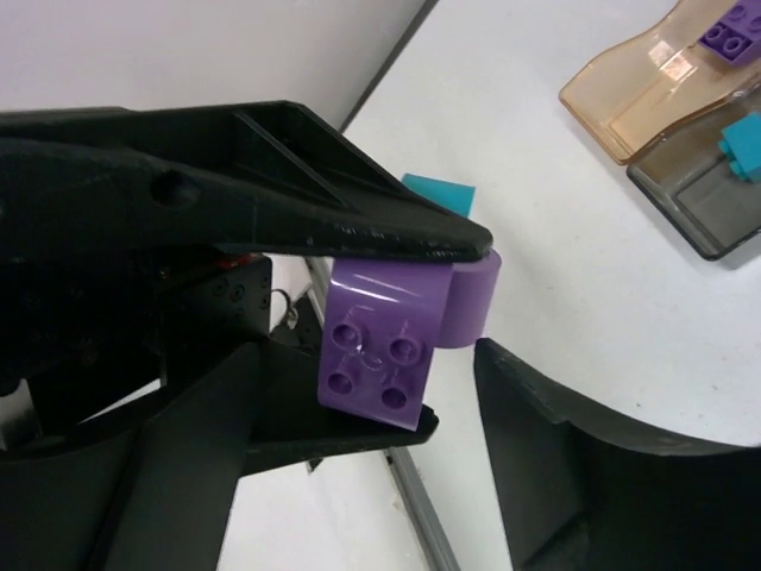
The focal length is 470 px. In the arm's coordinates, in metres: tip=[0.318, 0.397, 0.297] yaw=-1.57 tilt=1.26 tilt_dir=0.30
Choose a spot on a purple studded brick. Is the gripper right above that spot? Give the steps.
Purple studded brick: at (387, 306)
Where the gripper would land: (366, 349)
Offset right in the picture ≈ 0.024 m
Offset up in the picture ≈ 0.008 m
Picture right, in the arm's axes = (cos(yaw), sin(yaw)) = (cos(-1.57), sin(-1.57)) = (0.001, -1.000)
Picture up, in the arm's axes = (-sin(yaw), cos(yaw)) = (1.000, 0.001)
Move = offset right · picture right + offset up · picture up = 0.024 · (0.001, -1.000) + 0.008 · (1.000, 0.001) = (0.008, -0.024) m
Target = tip + move = (0.318, 0.397) + (0.008, -0.024) = (0.326, 0.373) m
Length of the move = √(0.008² + (-0.024)²) = 0.025 m
Lined up (within 0.02 m)? 0.025 ≥ 0.02, so no
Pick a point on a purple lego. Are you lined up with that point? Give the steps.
Purple lego: at (733, 38)
Where the gripper would land: (366, 349)
Offset right in the picture ≈ 0.102 m
Offset up in the picture ≈ 0.209 m
Picture right, in the arm's axes = (cos(yaw), sin(yaw)) = (cos(-1.57), sin(-1.57)) = (0.001, -1.000)
Picture up, in the arm's axes = (-sin(yaw), cos(yaw)) = (1.000, 0.001)
Move = offset right · picture right + offset up · picture up = 0.102 · (0.001, -1.000) + 0.209 · (1.000, 0.001) = (0.209, -0.102) m
Target = tip + move = (0.318, 0.397) + (0.209, -0.102) = (0.527, 0.295) m
Length of the move = √(0.209² + (-0.102)²) = 0.233 m
Lined up (within 0.02 m)? 0.233 ≥ 0.02, so no
